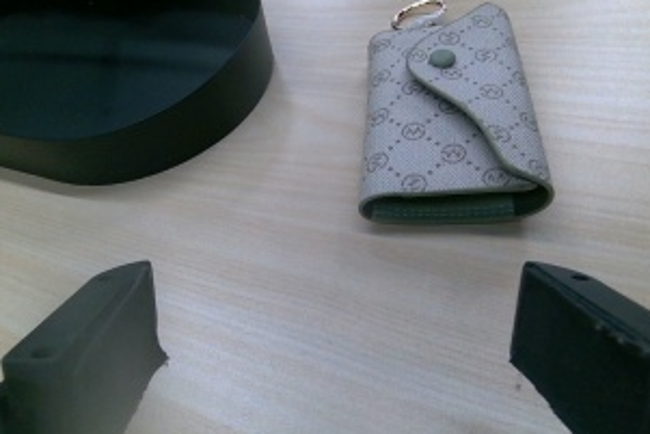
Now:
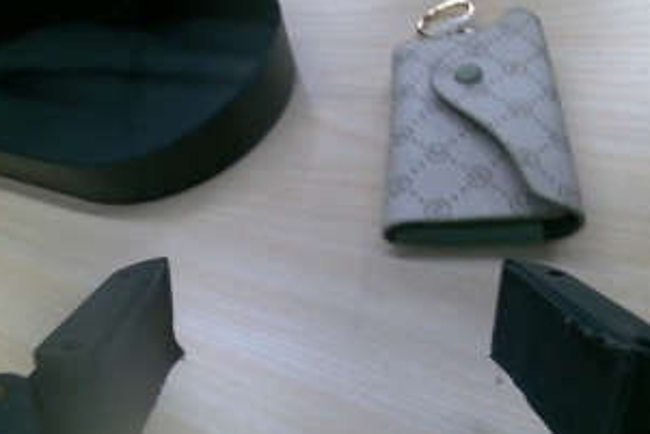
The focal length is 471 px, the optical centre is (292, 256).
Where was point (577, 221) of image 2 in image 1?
[546, 194]
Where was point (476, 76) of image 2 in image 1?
[449, 61]
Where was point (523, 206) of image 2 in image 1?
[495, 179]
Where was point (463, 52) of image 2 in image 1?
[437, 40]
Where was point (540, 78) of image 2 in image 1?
[510, 65]
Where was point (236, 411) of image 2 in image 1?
[211, 383]
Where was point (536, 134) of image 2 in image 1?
[507, 114]
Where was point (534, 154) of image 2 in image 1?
[505, 131]
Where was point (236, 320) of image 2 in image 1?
[212, 295]
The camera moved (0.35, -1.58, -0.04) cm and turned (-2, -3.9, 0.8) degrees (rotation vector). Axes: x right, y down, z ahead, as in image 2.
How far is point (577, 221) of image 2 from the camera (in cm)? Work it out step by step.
Match in image 1: (546, 194)
Lens distortion: small
Corrected for the turn = (546, 194) rotated by (2, 3.9, -0.8) degrees = (590, 170)
Parallax in y = 170 - 221 = -51 px
Pixels from centre = 170 - 256 = -86 px
Depth = (focal length * move down - pixels from centre * move ahead) / parallax = (471 * (-1.58) - (-86) * (-0.04)) / (-51) = (-744.18 - 3.44) / (-51) = -747.62 / (-51) = 14.7 cm
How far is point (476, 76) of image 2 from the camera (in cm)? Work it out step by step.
Match in image 1: (449, 61)
Lens distortion: small
Corrected for the turn = (449, 61) rotated by (2, 3.9, -0.8) degrees = (485, 34)
Parallax in y = 34 - 76 = -42 px
Pixels from centre = 34 - 256 = -222 px
Depth = (focal length * move down - pixels from centre * move ahead) / parallax = (471 * (-1.58) - (-222) * (-0.04)) / (-42) = (-744.18 - 8.88) / (-42) = -753.06 / (-42) = 17.9 cm
